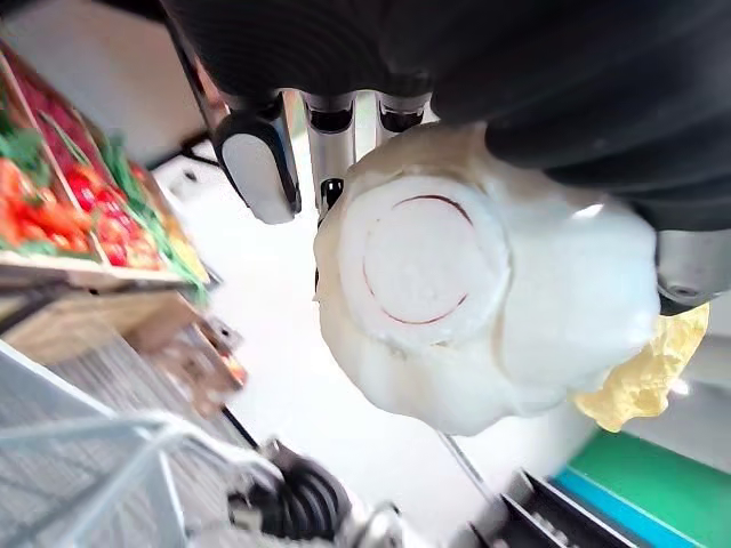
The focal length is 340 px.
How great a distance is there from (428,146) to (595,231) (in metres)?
0.038

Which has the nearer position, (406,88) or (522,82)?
(522,82)

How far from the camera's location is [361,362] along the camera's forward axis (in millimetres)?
88

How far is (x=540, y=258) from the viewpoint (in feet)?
0.225

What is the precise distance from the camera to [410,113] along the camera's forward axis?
0.363 ft

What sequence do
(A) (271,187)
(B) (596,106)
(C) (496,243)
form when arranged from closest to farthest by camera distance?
(B) (596,106)
(C) (496,243)
(A) (271,187)

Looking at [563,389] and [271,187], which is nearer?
[563,389]

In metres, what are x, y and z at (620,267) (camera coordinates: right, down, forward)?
(0.047, -0.003, 0.066)

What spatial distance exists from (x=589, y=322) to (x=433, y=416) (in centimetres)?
4.1

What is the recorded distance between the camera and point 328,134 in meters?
0.123

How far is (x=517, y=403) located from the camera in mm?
78

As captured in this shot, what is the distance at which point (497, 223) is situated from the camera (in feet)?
0.227

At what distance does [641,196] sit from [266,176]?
99mm

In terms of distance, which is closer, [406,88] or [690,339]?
[406,88]

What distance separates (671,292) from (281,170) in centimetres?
10.9

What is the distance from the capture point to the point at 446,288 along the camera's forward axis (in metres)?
0.074

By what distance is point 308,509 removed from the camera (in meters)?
0.342

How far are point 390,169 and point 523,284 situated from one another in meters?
0.040

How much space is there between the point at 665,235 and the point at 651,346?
0.081 m

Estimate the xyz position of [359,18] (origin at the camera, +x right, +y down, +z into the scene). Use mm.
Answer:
(-3, -47, 61)

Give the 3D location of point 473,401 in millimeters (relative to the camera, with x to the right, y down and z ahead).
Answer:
(23, 27, 79)

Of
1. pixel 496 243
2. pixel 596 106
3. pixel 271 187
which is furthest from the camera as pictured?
pixel 271 187

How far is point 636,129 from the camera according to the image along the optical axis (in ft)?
0.158
